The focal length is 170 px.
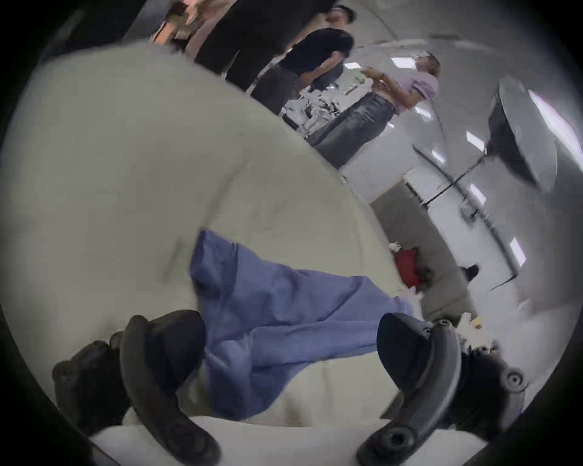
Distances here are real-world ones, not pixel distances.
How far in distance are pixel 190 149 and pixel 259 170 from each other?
0.128m

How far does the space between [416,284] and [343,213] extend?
0.645m

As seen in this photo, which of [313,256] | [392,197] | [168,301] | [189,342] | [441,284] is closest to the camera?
[189,342]

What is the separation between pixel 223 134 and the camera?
0.267 m

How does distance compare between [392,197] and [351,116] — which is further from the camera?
[392,197]

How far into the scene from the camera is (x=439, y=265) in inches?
30.03

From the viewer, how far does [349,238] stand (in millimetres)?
454

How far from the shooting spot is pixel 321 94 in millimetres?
2714

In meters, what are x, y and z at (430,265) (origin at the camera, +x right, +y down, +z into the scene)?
(0.824, 0.188, 0.803)

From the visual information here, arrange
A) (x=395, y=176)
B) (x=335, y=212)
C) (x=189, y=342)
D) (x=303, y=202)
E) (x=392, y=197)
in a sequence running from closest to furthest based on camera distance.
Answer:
(x=189, y=342)
(x=303, y=202)
(x=335, y=212)
(x=392, y=197)
(x=395, y=176)

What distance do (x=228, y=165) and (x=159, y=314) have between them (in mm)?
209

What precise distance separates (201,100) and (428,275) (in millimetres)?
1180

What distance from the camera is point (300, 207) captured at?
32.3 cm

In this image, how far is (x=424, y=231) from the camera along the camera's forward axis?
2.976ft

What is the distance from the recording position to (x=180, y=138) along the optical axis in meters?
0.178

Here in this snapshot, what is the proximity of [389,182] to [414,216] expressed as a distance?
2.700 meters

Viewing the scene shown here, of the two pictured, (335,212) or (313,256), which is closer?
(313,256)

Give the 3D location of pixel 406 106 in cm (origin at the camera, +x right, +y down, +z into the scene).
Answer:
(73.4, -81.5, 74.9)

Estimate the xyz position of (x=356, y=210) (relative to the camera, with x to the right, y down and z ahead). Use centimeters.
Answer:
(29.6, -10.9, 75.8)

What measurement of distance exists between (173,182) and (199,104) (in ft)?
0.889

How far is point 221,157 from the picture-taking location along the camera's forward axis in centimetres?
22.5

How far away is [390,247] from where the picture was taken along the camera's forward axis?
96.5 cm

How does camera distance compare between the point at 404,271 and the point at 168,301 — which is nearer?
the point at 168,301
